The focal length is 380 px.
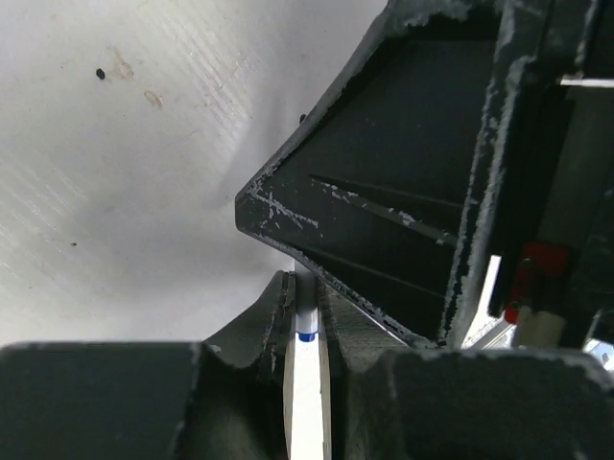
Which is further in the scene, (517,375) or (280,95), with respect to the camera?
(280,95)

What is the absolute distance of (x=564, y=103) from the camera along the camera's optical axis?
0.200ft

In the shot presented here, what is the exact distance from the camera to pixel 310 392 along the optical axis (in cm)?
18.5

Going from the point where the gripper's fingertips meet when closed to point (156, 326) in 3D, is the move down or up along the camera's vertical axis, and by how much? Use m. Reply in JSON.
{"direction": "down", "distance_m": 0.019}

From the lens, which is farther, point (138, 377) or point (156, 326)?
point (156, 326)

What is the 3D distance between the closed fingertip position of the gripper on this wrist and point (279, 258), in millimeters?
16

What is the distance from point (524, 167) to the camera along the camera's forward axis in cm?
6.7

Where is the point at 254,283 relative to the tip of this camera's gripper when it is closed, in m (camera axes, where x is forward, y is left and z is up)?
(0.008, 0.022, -0.003)

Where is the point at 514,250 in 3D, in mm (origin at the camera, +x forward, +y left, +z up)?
(72, -40, -3)

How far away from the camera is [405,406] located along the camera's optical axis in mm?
33

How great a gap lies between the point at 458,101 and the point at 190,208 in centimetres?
10.1

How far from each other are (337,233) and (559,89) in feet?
0.181

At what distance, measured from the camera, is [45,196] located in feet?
0.406

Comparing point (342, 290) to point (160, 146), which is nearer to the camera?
point (342, 290)

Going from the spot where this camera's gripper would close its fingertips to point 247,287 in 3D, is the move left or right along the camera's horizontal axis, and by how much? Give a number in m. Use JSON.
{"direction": "left", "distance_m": 0.025}

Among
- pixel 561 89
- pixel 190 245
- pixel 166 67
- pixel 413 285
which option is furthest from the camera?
pixel 190 245

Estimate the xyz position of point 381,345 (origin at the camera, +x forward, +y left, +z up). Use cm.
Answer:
(7.8, -1.5, -2.3)

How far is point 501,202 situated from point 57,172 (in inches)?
5.14

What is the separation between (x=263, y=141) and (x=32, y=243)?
0.287 feet

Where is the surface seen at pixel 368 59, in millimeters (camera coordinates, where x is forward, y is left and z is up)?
(74, -12, 35)

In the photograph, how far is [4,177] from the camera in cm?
11.9

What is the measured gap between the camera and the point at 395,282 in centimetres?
8.9

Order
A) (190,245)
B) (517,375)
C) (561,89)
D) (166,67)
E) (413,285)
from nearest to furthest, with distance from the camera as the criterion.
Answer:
(517,375)
(561,89)
(413,285)
(166,67)
(190,245)

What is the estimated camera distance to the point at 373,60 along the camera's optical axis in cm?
7.5

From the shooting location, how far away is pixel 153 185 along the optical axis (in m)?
0.134

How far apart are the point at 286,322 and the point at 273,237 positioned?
1.01 inches

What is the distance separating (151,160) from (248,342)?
0.083 meters
